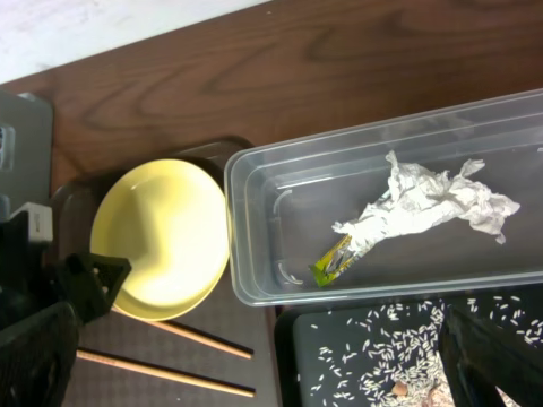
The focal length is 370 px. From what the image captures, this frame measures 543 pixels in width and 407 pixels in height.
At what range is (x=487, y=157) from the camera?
1.184ft

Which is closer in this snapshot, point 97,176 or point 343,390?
point 343,390

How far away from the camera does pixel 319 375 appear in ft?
1.176

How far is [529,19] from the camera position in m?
0.384

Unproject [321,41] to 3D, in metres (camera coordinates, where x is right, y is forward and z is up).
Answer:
(0.060, 0.439, 0.194)

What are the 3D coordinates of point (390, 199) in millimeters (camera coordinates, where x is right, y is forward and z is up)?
(105, 329, 3)

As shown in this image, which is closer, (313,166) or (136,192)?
(313,166)

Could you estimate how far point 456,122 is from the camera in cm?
32.5

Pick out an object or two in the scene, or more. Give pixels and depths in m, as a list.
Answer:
- green-yellow wrapper (339, 259): 0.341 m
- crumpled white napkin (427, 198): 0.320 m

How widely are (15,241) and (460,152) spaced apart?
428 mm

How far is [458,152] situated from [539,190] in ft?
0.248

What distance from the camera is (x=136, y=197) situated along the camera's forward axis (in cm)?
45.6

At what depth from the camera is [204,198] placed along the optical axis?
43.1cm

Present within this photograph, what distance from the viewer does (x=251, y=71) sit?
17.93 inches

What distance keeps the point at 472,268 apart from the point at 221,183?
0.270 metres

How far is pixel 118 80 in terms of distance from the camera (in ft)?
1.672

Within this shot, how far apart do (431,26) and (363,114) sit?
12.3 cm
